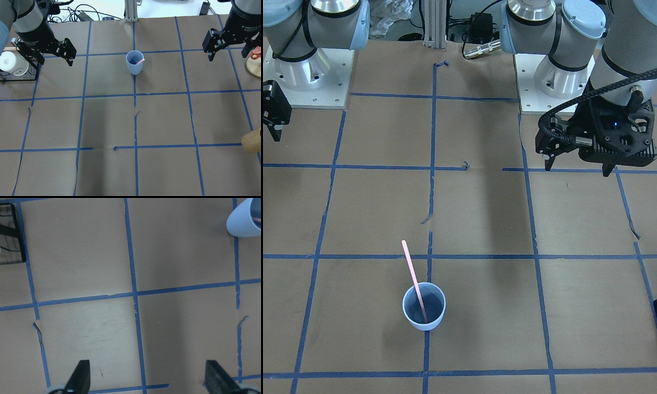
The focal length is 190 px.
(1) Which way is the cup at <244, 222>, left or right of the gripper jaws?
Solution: From what I can see, right.
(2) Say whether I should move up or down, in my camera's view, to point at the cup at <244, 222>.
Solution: Camera frame says up.
